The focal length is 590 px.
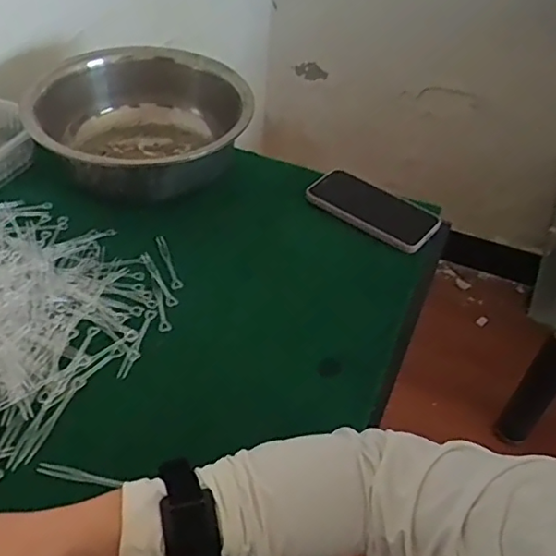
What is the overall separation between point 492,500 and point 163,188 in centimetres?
49.5

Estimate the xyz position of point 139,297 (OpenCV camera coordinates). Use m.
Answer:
(-0.140, 0.020, 0.601)

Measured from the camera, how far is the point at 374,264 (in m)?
0.649

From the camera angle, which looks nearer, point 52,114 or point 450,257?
point 52,114

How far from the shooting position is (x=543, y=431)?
1323 millimetres

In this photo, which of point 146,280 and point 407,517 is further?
point 146,280

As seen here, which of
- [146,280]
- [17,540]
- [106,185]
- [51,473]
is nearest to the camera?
[17,540]

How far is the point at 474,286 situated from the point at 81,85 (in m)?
1.207

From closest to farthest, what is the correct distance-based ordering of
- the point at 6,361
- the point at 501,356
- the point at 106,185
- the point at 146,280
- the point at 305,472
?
the point at 305,472
the point at 6,361
the point at 146,280
the point at 106,185
the point at 501,356

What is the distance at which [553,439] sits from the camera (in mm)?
1316

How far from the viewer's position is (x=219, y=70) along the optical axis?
75.6cm

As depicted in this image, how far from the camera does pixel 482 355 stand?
1.609 meters

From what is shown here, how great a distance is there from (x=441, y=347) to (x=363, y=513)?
4.163ft

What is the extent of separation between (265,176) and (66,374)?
1.122ft

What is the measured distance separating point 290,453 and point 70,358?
0.768 feet

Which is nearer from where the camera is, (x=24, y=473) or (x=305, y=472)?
(x=305, y=472)

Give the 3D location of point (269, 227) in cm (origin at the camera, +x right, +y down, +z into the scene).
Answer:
(-1.0, -5.8, 68.4)

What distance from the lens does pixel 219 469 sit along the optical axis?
1.337 feet

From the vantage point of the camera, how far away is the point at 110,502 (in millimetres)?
384

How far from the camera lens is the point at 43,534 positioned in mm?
372

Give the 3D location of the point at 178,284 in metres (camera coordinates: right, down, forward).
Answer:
(-0.103, 0.007, 0.611)

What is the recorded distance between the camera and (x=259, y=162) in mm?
748

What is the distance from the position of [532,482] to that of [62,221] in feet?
1.794
